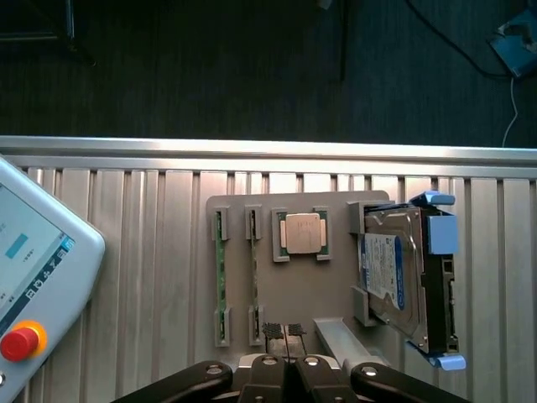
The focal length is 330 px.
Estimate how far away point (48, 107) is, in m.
1.23
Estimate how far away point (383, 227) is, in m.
0.29
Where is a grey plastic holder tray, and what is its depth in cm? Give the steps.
Pixel: (304, 289)
Opposite edges: (297, 194), (302, 325)
Size in the image = sqrt((302 - 297)**2 + (325 - 194)**2) = 131 px
Physical size ~ 14.6 cm
Depth = focal length * physical size / size in the image = 330 * 14.6 / 131 = 36.8 cm
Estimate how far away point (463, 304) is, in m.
0.38
